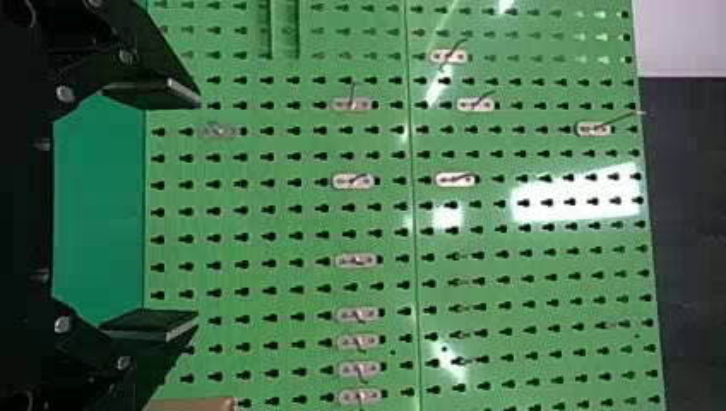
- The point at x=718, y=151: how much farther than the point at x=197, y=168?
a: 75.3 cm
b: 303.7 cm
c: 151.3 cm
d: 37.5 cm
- a
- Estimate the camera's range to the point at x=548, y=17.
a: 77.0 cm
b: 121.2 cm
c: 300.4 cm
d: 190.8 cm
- a
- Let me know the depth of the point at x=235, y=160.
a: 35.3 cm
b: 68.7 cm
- b
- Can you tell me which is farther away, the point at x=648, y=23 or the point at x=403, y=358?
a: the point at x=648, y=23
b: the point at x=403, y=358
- a
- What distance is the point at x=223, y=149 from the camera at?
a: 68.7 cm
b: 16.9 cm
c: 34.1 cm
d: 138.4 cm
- a
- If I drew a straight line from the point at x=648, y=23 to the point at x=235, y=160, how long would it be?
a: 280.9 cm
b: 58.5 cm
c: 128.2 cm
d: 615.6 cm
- c
